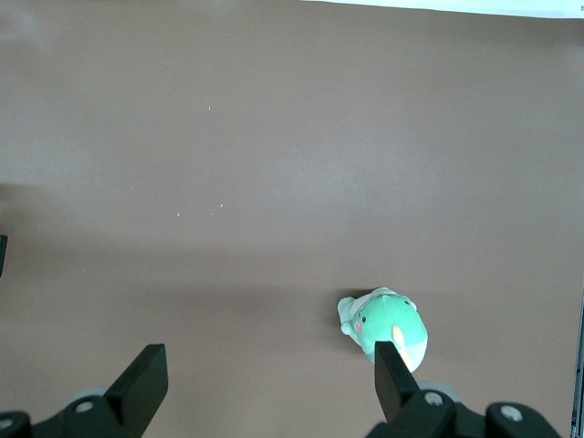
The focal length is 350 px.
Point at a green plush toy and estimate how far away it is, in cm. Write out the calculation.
Pixel: (384, 315)
Endpoints: (363, 349), (411, 301)
Size in pixels = sqrt((411 - 363)**2 + (349 - 301)**2) = 68 px
True size ~ 10.0 cm
Depth = focal length * true size / size in pixels = 350 * 10.0 / 68 = 51.5 cm
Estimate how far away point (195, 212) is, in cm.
65.2
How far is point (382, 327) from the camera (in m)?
0.493
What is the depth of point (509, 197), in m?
0.657
